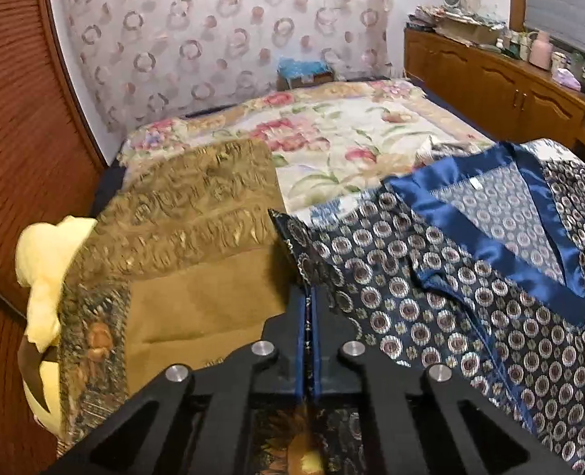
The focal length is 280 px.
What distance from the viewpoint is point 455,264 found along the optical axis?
194 millimetres

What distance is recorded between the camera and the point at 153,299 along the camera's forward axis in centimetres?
16.0

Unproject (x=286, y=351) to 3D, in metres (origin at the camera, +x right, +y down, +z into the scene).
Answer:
(-0.002, 0.034, 0.079)

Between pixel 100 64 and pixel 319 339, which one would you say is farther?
pixel 100 64

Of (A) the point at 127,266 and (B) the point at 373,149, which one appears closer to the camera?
(A) the point at 127,266

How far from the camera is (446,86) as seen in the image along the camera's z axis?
4.797ft

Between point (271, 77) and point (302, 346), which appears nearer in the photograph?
point (302, 346)

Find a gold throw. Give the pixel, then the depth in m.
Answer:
(194, 256), 0.175 m

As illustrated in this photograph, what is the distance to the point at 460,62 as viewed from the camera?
1.231m

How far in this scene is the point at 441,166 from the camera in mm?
278

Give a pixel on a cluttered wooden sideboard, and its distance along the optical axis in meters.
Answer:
[513,90], 0.944 meters

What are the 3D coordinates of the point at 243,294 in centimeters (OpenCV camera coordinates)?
(-2.8, 3.3, 15.4)

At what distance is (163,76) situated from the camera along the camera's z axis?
4.825 ft

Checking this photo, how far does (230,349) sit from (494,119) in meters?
1.741

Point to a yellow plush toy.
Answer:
[41,265]

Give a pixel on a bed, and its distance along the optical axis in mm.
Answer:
(347, 139), 873 mm

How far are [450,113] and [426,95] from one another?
20.1 centimetres

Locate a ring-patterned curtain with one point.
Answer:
(221,13)

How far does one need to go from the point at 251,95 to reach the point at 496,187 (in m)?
1.853

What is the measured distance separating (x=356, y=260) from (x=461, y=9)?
88.46 inches

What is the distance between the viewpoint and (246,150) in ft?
0.738

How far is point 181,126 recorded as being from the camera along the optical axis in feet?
3.467
